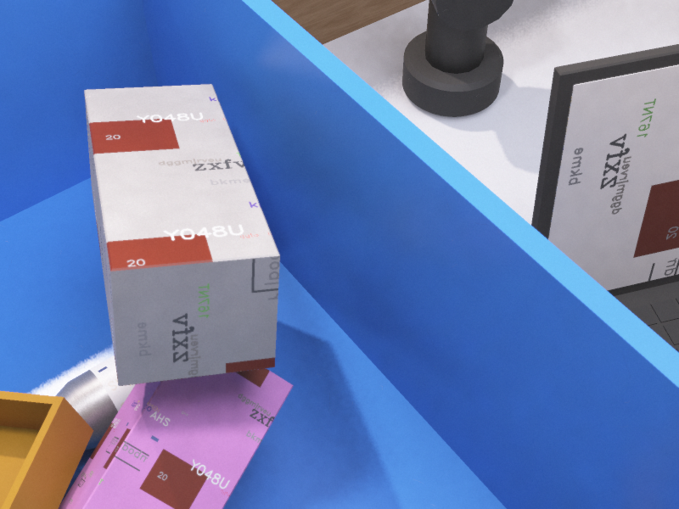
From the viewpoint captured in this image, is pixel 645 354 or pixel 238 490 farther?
pixel 238 490

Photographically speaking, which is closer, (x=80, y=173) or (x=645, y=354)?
(x=645, y=354)

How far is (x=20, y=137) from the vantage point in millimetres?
703

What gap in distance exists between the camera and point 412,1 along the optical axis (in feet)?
4.435

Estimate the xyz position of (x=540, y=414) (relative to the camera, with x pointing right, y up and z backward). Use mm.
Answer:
(102, -82, -504)

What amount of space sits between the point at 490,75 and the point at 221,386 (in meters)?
0.394

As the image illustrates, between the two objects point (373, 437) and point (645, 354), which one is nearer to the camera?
point (645, 354)

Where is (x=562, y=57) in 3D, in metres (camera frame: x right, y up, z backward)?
(0.195, 0.173, -0.865)

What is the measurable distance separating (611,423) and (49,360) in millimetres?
383

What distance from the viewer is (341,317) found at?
2.197 feet

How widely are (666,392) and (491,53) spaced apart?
465mm

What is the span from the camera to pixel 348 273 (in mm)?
623

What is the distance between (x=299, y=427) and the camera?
632mm

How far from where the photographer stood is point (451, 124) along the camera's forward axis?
812 mm

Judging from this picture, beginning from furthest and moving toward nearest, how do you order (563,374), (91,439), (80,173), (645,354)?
1. (80,173)
2. (91,439)
3. (563,374)
4. (645,354)

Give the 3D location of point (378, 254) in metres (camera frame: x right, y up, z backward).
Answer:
(0.023, 0.000, -0.571)

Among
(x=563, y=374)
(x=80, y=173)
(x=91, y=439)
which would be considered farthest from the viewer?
(x=80, y=173)

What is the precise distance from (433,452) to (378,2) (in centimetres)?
83.2

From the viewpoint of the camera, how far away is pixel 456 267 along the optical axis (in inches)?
19.80

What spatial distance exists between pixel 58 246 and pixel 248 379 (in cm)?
26.4

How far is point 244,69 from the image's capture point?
1.981 feet

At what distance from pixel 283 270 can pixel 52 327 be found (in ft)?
0.541

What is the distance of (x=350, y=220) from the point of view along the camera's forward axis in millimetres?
582
